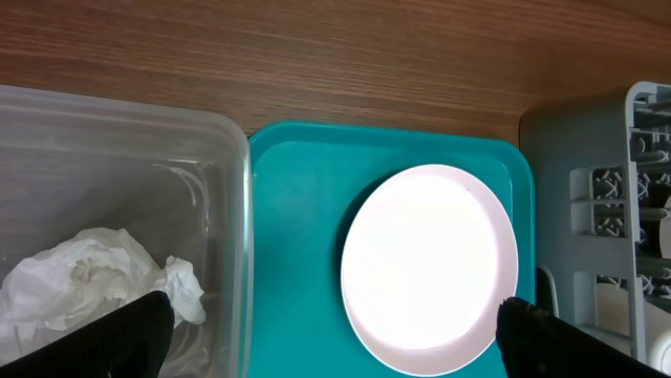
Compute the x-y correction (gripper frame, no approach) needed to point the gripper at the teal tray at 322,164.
Left 1.2 cm, down 3.8 cm
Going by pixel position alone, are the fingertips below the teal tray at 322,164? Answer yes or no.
Yes
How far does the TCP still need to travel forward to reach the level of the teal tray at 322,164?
20.6 cm
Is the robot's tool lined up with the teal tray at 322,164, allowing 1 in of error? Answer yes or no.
No
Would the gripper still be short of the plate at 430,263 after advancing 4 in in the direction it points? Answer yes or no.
Yes
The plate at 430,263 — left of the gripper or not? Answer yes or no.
No
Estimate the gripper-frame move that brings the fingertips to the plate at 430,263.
Right 9.0 cm, down 13.3 cm, forward 19.1 cm
